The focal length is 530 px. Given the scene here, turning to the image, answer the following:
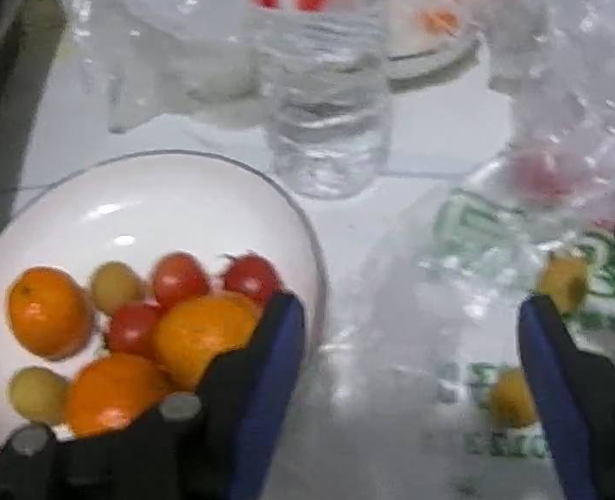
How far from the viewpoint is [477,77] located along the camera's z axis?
1.170ft

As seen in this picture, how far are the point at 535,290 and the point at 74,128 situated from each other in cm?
32.6

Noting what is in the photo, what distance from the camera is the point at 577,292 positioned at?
8.45 inches

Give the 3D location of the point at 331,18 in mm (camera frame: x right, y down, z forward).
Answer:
(8, -97, 208)

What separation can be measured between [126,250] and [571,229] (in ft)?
0.731

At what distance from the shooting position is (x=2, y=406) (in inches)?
7.55

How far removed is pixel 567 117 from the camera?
235 mm

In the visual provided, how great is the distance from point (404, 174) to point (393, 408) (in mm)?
143

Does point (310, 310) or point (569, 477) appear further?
point (310, 310)

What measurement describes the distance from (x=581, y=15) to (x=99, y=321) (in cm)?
27.3

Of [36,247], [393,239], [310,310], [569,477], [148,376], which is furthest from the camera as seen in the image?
[36,247]

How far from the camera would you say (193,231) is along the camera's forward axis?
0.267 metres

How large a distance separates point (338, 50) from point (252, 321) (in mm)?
122

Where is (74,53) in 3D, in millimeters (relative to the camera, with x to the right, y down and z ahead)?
(-230, -175, 446)

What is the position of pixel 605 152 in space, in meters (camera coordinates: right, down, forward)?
(0.140, -0.044, 0.219)

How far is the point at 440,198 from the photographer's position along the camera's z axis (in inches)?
9.47

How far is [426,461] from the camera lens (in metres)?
0.188

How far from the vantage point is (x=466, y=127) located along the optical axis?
0.320m

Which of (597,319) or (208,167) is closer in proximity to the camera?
(597,319)

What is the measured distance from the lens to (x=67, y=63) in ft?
1.422

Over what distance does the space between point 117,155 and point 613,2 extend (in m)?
0.309

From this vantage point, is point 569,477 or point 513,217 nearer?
point 569,477

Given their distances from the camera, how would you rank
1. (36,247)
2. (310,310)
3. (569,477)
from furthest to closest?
(36,247) → (310,310) → (569,477)
